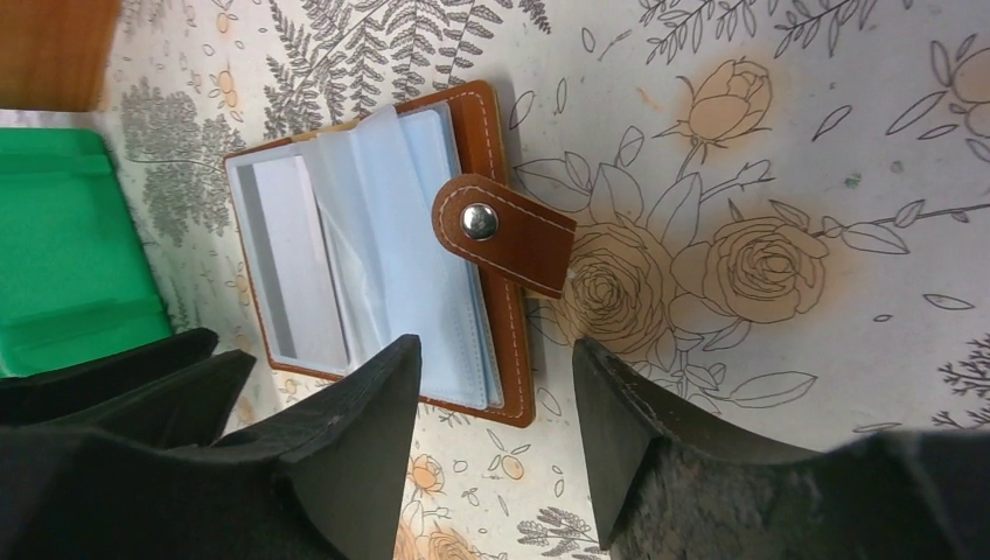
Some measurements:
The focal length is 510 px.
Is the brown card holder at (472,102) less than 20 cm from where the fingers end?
yes
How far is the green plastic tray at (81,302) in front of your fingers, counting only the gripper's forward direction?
Around 9 cm to go.
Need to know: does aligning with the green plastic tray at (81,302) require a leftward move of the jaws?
yes
